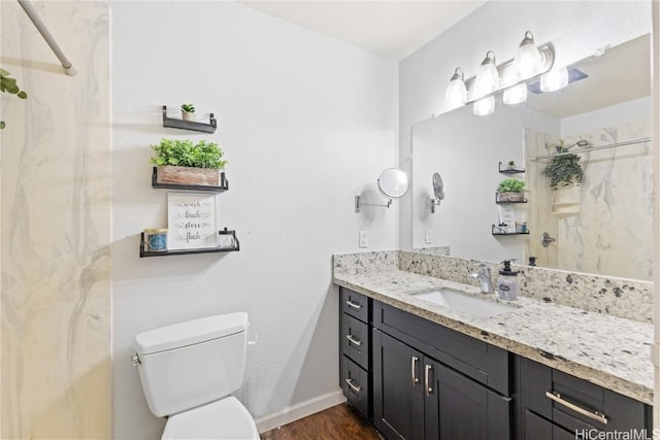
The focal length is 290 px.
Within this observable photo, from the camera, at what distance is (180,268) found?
1.46m

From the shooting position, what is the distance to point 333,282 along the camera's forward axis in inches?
75.9

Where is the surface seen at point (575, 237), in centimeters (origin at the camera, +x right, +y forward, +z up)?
(108, 125, -8)

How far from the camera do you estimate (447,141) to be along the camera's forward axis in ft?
6.18

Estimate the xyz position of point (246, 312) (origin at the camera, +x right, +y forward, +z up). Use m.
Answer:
(-0.47, 1.62, -0.53)

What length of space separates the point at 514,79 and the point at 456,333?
1281 mm

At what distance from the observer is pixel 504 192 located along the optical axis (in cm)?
154

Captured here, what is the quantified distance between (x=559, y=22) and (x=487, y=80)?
0.34 m

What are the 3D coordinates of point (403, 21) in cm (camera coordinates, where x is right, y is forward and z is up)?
(46, 176, 123)

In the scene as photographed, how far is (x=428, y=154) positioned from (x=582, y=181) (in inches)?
36.0

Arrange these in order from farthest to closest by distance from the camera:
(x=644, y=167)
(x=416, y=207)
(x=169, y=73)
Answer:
(x=416, y=207), (x=169, y=73), (x=644, y=167)

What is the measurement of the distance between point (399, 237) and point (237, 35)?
66.4 inches

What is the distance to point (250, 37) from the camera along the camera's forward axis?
1.65m

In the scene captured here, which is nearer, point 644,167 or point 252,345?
point 644,167

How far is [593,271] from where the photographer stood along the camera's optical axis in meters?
1.20

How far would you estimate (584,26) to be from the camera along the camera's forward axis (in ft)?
4.02

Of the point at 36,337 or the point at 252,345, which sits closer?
the point at 36,337

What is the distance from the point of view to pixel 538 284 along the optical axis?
1365 millimetres

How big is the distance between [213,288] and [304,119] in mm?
1148

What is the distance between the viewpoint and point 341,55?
196 cm

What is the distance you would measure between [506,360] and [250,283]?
126cm

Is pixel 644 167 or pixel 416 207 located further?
pixel 416 207

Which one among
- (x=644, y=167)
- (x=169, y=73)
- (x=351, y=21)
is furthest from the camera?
(x=351, y=21)
